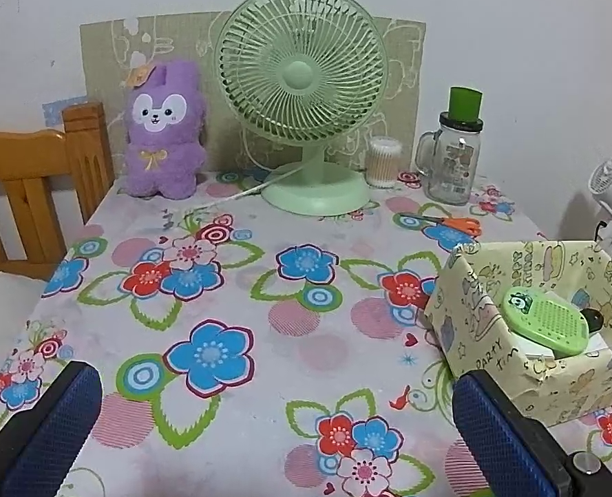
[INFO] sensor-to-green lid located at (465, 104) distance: 59.0cm
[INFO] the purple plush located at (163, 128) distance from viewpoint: 59.8cm
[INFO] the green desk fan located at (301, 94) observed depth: 48.1cm
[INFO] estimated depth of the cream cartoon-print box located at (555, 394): 25.8cm
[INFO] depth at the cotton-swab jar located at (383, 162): 68.9cm
